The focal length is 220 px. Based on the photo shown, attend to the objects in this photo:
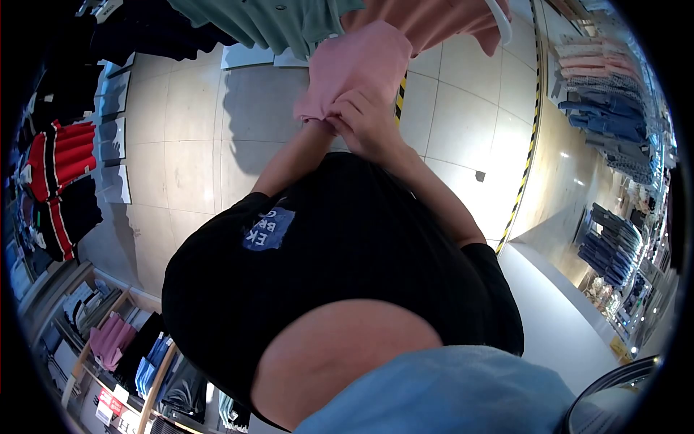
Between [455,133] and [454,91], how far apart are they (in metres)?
0.323

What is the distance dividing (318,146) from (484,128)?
154.0 cm

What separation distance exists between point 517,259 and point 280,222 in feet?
4.954

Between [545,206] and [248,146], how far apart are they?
2589mm

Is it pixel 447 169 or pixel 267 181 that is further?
pixel 447 169

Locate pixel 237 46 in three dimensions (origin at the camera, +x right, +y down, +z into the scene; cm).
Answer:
(-69.8, -112.0, 97.6)

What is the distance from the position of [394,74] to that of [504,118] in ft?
5.432

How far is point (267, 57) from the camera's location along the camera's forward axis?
1051 mm

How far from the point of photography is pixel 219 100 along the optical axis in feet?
3.806

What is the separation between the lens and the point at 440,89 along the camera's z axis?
124.7cm

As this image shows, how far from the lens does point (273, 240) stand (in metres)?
0.226

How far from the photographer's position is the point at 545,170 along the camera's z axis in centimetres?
137.3

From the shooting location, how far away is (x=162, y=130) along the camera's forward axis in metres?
1.124

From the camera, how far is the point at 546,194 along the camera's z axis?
1.450 metres

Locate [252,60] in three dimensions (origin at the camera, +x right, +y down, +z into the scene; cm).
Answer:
(-58.7, -101.3, 105.1)

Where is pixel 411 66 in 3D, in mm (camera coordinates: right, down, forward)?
(444, -1031, 1181)

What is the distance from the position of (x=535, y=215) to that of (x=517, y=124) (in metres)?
0.831

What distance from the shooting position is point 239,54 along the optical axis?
1.009 m

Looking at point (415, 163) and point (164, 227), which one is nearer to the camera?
point (415, 163)

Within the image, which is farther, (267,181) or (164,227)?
(164,227)

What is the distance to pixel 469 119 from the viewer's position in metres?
1.297
